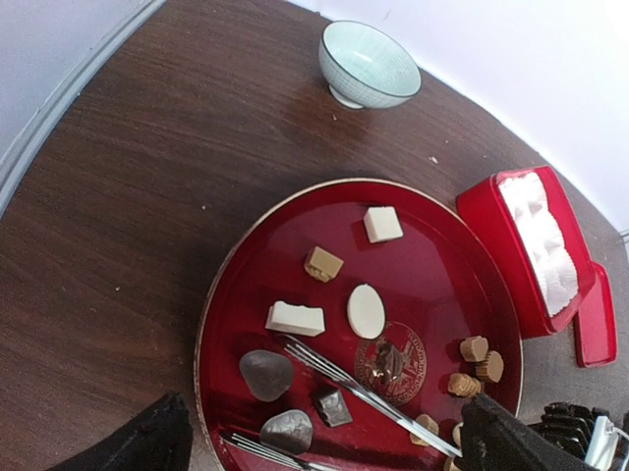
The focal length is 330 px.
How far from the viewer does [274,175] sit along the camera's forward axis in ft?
0.87

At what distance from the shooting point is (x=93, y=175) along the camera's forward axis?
0.670 feet

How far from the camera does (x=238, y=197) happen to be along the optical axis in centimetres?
24.7

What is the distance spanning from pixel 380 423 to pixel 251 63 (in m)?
0.35

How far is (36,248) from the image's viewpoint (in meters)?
0.17

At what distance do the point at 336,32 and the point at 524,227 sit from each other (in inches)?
12.16

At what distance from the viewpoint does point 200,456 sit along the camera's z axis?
17.6 centimetres

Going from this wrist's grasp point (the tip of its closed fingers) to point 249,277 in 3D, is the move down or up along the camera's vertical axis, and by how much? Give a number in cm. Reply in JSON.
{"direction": "up", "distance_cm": 3.1}

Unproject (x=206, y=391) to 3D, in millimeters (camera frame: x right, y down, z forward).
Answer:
(-71, 89, 182)

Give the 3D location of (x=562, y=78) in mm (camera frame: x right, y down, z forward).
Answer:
(390, -273, 395)

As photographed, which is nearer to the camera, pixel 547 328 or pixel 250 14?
pixel 547 328

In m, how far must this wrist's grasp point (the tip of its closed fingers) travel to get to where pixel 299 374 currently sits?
0.13

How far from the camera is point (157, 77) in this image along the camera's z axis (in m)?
0.25

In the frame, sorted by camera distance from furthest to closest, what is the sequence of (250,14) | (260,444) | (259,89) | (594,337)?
1. (594,337)
2. (250,14)
3. (259,89)
4. (260,444)

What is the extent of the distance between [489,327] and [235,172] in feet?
0.94

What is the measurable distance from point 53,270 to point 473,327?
1.175ft

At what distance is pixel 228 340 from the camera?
8.14 inches

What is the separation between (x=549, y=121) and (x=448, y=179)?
0.33 metres

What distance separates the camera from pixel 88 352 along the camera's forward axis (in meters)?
0.17

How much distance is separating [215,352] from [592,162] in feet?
2.46

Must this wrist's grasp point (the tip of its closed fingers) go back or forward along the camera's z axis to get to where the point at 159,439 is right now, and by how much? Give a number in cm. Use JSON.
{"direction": "back", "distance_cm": 1.9}

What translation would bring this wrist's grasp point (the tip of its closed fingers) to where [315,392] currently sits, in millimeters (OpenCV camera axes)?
(-6, 46, 117)

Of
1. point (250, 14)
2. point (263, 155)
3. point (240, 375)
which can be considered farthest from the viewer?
point (250, 14)

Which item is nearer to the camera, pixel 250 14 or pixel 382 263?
pixel 382 263

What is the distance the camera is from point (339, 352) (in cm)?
23.5

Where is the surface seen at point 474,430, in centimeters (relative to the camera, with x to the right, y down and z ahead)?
(4.7, 5.7, 8.4)

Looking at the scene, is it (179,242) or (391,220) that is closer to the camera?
(179,242)
